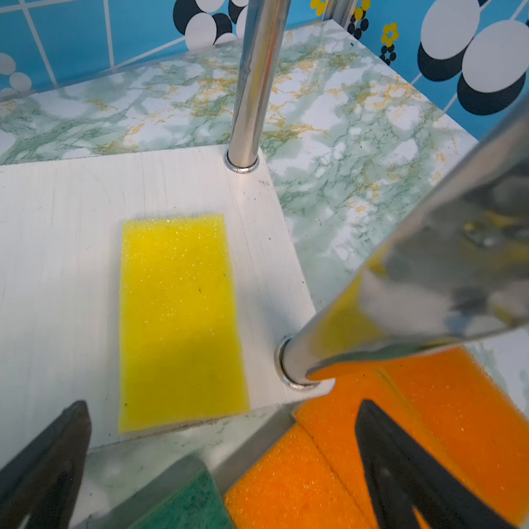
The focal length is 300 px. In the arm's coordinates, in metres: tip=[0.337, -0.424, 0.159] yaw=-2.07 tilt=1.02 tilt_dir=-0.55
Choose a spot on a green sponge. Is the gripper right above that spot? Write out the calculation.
Green sponge: pixel (192, 508)
Going straight down, the gripper lands at: (202, 431)
Error right in the image ≈ -0.007 m
Error up in the image ≈ -0.038 m
Image right, in the arm's axes = (cos(yaw), sin(yaw)) = (cos(-2.07), sin(-2.07)) = (-0.479, -0.878)
Image up, in the arm's axes = (-sin(yaw), cos(yaw)) = (0.878, -0.479)
Move = error right × image right + error up × image up = -0.007 × (-0.479, -0.878) + (-0.038) × (0.878, -0.479) = (-0.030, 0.024) m
Target = tip + move = (0.337, -0.424) + (-0.030, 0.024) = (0.307, -0.400) m
Length of the move = √((-0.030)² + 0.024²) = 0.038 m
Lined up (within 0.02 m)? 0.038 ≥ 0.02, so no
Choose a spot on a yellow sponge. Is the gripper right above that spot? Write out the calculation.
Yellow sponge: pixel (183, 382)
Going straight down, the gripper lands at: (202, 431)
Error right in the image ≈ -0.013 m
Error up in the image ≈ 0.018 m
Image right, in the arm's axes = (cos(yaw), sin(yaw)) = (cos(-2.07), sin(-2.07)) = (-0.479, -0.878)
Image up, in the arm's axes = (-sin(yaw), cos(yaw)) = (0.878, -0.479)
Move = error right × image right + error up × image up = -0.013 × (-0.479, -0.878) + 0.018 × (0.878, -0.479) = (0.022, 0.003) m
Target = tip + move = (0.337, -0.424) + (0.022, 0.003) = (0.359, -0.421) m
Length of the move = √(0.022² + 0.003²) = 0.022 m
Lined up (within 0.02 m)? 0.022 ≥ 0.02, so no
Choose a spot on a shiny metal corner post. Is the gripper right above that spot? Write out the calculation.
Shiny metal corner post: pixel (248, 109)
Going straight down, the gripper lands at: (202, 431)
Error right in the image ≈ 0.024 m
Error up in the image ≈ 0.178 m
Image right, in the arm's axes = (cos(yaw), sin(yaw)) = (cos(-2.07), sin(-2.07)) = (-0.479, -0.878)
Image up, in the arm's axes = (-sin(yaw), cos(yaw)) = (0.878, -0.479)
Move = error right × image right + error up × image up = 0.024 × (-0.479, -0.878) + 0.178 × (0.878, -0.479) = (0.145, -0.106) m
Target = tip + move = (0.337, -0.424) + (0.145, -0.106) = (0.482, -0.530) m
Length of the move = √(0.145² + (-0.106)²) = 0.180 m
Lined up (within 0.02 m)? 0.180 ≥ 0.02, so no
